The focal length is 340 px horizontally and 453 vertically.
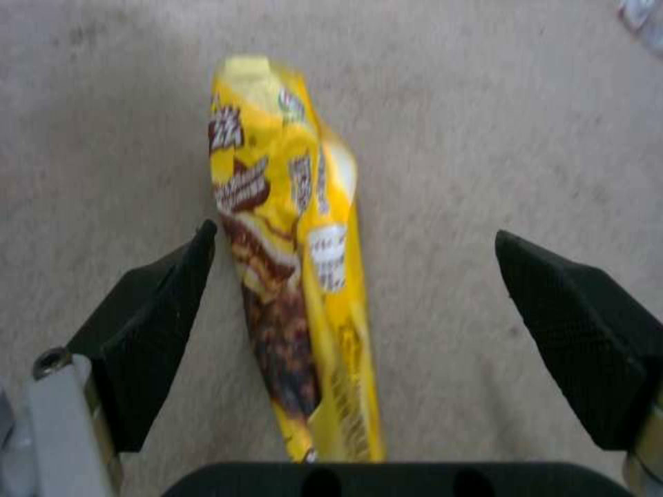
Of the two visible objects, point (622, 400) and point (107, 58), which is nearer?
point (622, 400)

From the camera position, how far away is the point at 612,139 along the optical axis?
0.24 metres

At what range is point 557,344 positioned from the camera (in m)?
0.09

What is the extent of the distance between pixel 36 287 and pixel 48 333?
0.02 metres

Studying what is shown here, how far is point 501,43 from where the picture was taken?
293mm

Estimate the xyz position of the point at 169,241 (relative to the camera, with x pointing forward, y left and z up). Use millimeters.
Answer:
(165, 80, 3)

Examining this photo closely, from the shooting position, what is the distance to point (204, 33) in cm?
26.4

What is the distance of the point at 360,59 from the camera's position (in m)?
0.26

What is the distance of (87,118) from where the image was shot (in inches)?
8.10

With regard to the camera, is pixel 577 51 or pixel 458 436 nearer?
pixel 458 436

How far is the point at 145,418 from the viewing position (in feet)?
0.27

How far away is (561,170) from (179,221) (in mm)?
238

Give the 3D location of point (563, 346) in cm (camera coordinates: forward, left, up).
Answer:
(9.0, -6.2, -2.0)

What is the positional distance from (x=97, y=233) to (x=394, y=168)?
16.6 centimetres

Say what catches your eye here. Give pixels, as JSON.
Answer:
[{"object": "glossy yellow snack wrapper", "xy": [291, 263]}]

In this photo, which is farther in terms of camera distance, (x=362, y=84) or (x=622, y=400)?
(x=362, y=84)

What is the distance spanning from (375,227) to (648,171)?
0.650 ft

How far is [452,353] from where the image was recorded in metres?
0.16
